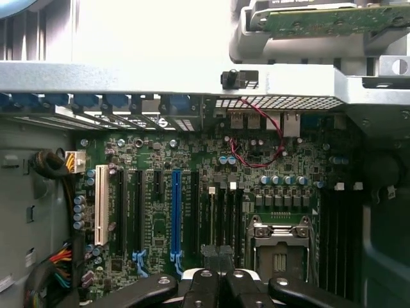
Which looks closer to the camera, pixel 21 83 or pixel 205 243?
pixel 21 83

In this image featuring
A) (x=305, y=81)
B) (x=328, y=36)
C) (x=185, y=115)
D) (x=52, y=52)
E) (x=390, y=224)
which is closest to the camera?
(x=305, y=81)

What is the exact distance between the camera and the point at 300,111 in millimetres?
250

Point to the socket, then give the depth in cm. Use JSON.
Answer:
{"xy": [278, 251], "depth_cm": 27.9}

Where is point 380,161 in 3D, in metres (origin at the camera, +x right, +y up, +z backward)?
(0.177, -0.005, -0.251)

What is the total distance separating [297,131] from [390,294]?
0.178 meters

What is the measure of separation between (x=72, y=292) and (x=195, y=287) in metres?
0.228

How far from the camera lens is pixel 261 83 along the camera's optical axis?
0.435 ft

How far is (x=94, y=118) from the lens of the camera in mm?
202

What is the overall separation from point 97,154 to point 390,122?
0.280 meters

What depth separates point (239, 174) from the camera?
282 millimetres

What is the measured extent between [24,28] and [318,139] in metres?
0.371

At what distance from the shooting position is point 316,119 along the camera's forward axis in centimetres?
27.6

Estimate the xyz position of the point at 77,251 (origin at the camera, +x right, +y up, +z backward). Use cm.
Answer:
(-13.5, -10.0, -26.4)

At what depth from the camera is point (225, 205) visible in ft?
0.919

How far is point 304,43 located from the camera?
0.974ft

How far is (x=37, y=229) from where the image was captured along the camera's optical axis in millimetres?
235

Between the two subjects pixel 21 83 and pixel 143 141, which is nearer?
pixel 21 83
